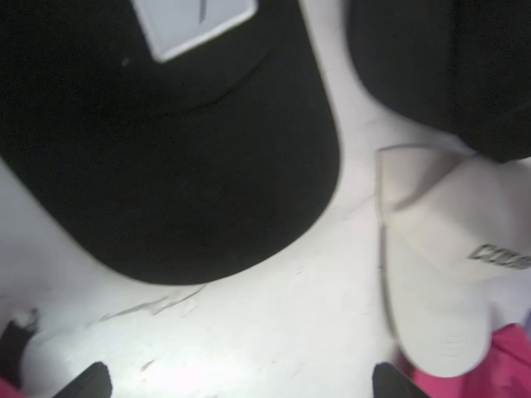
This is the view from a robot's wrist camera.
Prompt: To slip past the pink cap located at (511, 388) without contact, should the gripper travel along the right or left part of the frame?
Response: Left

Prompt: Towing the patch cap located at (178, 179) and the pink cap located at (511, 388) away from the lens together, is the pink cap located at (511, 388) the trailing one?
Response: No

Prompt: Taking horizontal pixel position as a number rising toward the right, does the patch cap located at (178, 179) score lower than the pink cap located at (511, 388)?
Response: Yes

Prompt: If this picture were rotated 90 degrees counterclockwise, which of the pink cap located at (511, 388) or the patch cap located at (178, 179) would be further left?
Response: The patch cap

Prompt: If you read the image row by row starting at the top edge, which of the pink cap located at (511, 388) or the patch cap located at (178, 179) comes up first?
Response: The patch cap

